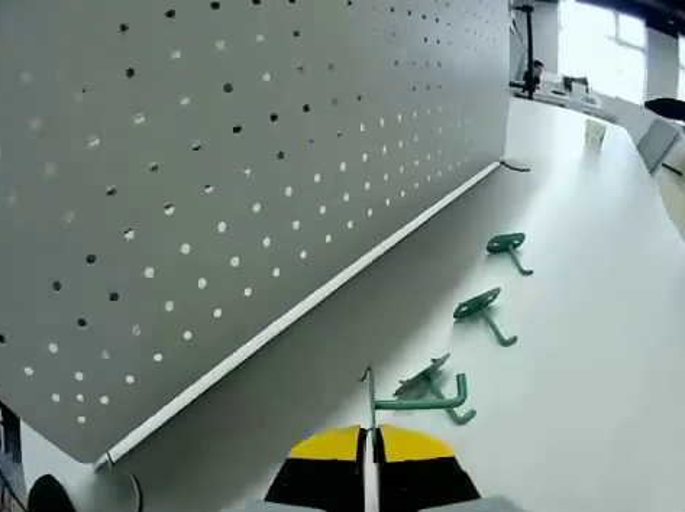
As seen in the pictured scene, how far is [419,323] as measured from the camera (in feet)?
0.742

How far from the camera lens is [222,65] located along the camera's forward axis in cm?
13.5

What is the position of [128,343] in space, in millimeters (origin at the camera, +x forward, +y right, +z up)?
(146, -131, -49)

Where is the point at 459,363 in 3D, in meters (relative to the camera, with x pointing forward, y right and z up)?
(0.190, 0.080, -0.073)

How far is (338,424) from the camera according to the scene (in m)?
0.168

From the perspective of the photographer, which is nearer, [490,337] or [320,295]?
[490,337]

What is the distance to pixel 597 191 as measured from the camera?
389 millimetres

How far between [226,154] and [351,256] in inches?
5.96

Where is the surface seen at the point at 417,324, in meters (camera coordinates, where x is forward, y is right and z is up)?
(0.224, 0.057, -0.052)

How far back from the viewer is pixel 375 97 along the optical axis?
0.225 meters

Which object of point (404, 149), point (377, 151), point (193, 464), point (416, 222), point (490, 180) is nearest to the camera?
point (193, 464)

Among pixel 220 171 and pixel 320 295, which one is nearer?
pixel 220 171

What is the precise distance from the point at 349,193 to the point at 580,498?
274 millimetres

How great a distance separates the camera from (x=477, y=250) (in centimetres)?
29.1

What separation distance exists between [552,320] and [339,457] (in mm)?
214

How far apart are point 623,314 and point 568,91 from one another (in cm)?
414.6

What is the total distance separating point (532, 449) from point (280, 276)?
0.683 ft

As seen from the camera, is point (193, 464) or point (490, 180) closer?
point (193, 464)

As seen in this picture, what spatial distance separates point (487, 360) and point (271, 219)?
6.98 inches

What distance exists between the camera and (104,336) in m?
0.133

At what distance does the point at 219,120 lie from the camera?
0.487 ft

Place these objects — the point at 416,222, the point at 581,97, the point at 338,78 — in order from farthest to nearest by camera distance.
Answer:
1. the point at 581,97
2. the point at 416,222
3. the point at 338,78

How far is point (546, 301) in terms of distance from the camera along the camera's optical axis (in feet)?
0.723
